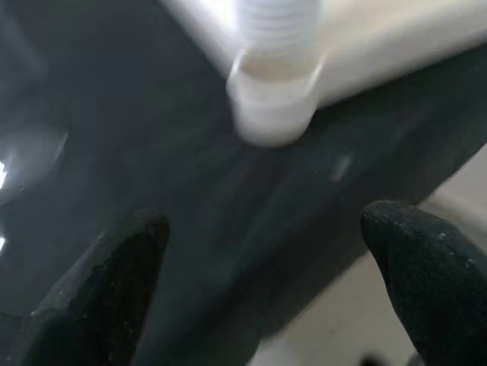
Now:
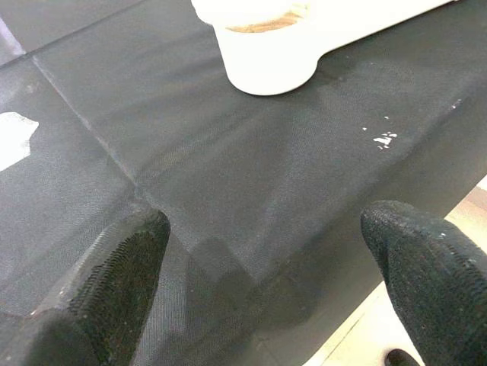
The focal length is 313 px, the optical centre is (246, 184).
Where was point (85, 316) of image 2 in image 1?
on the gripper
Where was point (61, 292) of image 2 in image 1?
on the gripper
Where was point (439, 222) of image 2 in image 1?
on the gripper
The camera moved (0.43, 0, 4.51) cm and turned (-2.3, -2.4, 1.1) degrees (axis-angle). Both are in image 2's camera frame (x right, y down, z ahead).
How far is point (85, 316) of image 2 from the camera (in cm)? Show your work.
In image 1: it moves with the camera, so can't triangulate
Estimated depth ≈ 5.8 cm
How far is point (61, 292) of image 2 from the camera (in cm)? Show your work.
In image 1: it moves with the camera, so can't triangulate
Estimated depth ≈ 6.0 cm
